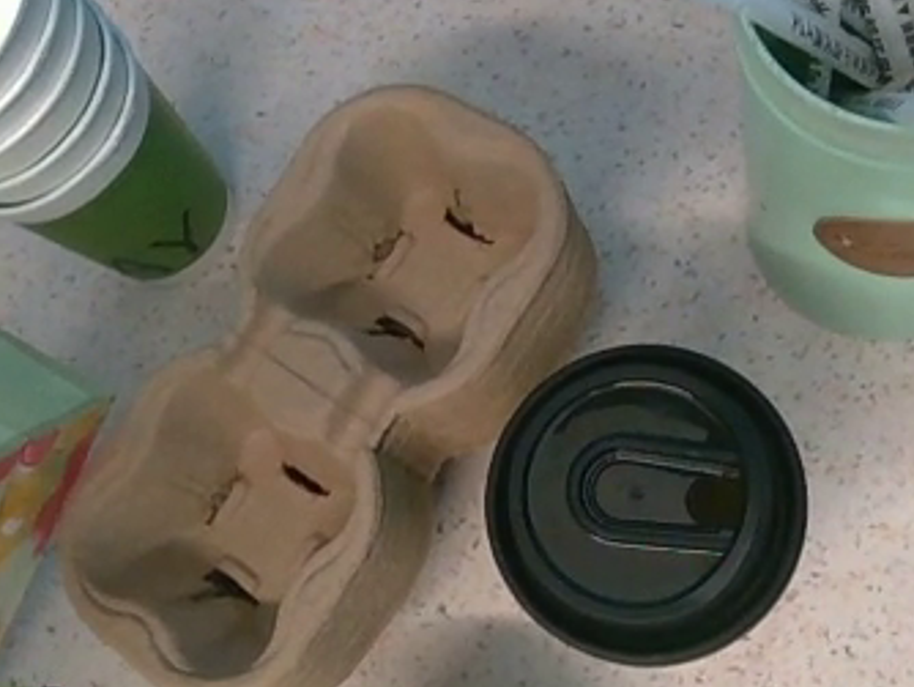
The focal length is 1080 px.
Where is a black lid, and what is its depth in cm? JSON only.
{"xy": [647, 496], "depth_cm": 29.0}
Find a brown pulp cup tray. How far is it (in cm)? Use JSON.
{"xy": [253, 510], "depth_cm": 38.3}
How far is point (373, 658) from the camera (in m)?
0.41
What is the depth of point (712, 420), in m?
0.29
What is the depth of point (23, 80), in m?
0.34
